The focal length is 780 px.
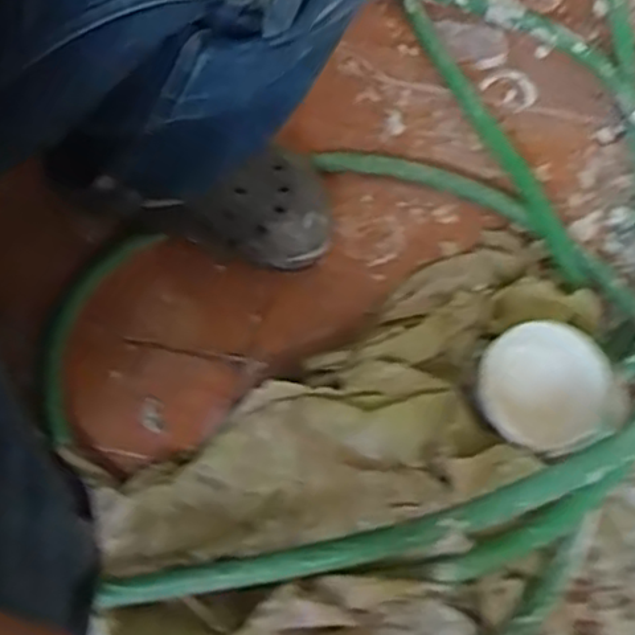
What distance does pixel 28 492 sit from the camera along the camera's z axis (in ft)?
1.033

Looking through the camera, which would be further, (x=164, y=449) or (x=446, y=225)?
(x=446, y=225)

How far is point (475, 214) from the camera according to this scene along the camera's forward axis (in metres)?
0.740

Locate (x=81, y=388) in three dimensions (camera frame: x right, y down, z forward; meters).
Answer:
(-0.206, 0.061, 0.668)

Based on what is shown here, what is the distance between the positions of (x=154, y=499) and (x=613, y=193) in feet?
1.673

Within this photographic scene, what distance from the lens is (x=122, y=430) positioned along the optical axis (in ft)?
2.182

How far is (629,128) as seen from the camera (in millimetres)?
763

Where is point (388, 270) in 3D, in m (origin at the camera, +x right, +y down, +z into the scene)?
(0.064, -0.044, 0.720)

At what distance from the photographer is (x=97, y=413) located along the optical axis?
0.665 m

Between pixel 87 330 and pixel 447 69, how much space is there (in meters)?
0.422

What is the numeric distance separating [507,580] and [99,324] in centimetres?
39.7

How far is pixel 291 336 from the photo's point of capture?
704mm

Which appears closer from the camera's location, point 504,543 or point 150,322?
point 504,543

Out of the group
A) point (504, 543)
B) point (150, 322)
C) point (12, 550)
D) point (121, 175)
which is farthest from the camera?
point (150, 322)

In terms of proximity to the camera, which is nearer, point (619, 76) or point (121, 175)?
point (121, 175)

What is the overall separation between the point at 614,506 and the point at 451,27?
478 millimetres

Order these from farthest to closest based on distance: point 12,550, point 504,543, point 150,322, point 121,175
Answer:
point 150,322 → point 504,543 → point 121,175 → point 12,550

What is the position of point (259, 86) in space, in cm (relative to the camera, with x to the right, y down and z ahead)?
(-3.2, -12.7, 41.6)

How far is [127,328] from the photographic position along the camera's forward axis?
69.0cm

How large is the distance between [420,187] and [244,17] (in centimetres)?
41.5

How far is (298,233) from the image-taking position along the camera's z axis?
638 millimetres

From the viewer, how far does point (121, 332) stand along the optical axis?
688 millimetres

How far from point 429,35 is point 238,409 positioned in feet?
1.349
